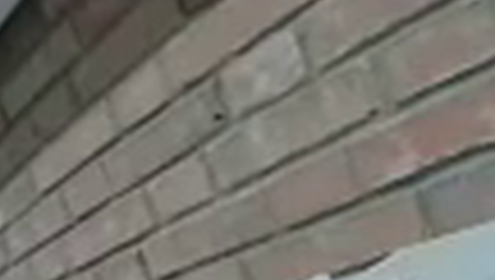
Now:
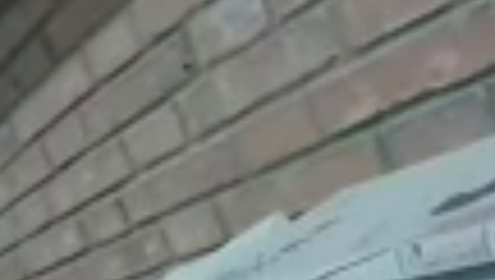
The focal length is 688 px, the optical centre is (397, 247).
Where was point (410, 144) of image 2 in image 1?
[456, 203]
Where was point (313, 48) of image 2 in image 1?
[354, 99]
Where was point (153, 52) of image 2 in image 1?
[182, 101]
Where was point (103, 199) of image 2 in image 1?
[123, 252]
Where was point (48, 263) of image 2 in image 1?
out of view
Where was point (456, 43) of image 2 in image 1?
out of view
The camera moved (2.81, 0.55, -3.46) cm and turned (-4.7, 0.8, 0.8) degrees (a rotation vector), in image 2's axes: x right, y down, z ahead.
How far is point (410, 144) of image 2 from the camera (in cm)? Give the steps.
Same point in image 1: (456, 203)
Lens distortion: small
With the camera's turn undone = (456, 203) rotated by (4.7, -0.8, -0.8) degrees = (446, 145)
Parallax in x = 446 − 410 = 36 px
Pixels from centre = 446 − 397 = 49 px
Depth = (focal length × move right − pixels from centre × move ahead) ÷ parallax = (688 × 2.81 − 49 × (-3.46)) ÷ 36 = (1933.28 − (-169.54)) ÷ 36 = 2102.82 ÷ 36 = 58.4 cm
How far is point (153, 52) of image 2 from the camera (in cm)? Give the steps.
Same point in image 1: (182, 101)
Lens distortion: too large to triangulate
Estimated depth ≈ 71.8 cm
